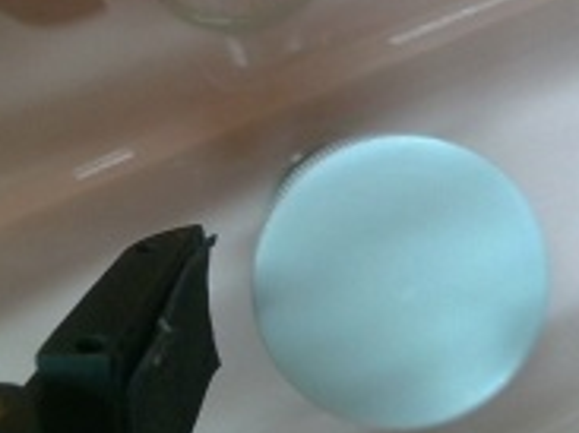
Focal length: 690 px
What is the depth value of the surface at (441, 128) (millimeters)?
143 mm
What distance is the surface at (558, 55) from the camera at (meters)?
0.142 m
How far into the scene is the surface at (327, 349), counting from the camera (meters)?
0.107 m
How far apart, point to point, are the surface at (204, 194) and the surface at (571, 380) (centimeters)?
9.1 cm
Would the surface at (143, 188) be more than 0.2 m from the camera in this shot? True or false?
false
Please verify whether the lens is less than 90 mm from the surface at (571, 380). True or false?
false
